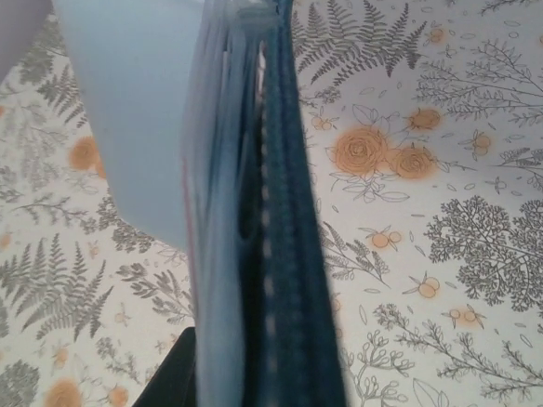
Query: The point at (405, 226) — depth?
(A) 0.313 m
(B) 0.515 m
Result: (A) 0.313 m
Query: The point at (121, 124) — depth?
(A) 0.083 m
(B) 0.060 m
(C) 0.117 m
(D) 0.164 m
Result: (C) 0.117 m
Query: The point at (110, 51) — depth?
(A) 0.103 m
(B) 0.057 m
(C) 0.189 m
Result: (A) 0.103 m
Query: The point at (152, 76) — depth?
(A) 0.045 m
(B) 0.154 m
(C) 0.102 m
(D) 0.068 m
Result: (C) 0.102 m
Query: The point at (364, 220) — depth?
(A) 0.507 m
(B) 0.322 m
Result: (B) 0.322 m
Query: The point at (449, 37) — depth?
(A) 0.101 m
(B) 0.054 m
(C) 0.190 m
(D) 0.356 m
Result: (D) 0.356 m
